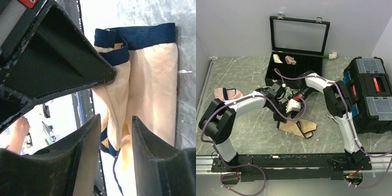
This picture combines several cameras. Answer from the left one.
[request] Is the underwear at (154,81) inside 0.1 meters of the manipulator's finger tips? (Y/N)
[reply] Y
